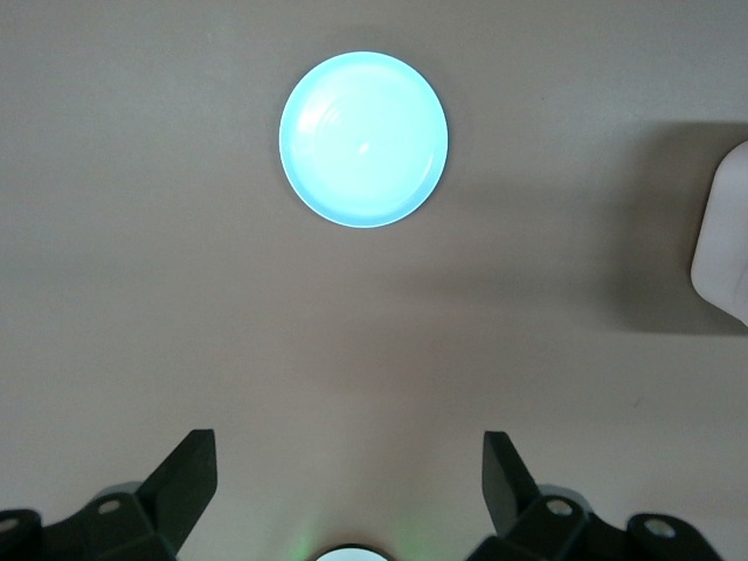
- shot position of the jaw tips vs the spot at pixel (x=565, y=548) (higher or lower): higher
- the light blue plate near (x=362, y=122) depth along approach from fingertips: 14.0 in
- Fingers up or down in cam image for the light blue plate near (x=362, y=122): up
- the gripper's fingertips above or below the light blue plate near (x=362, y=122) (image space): below
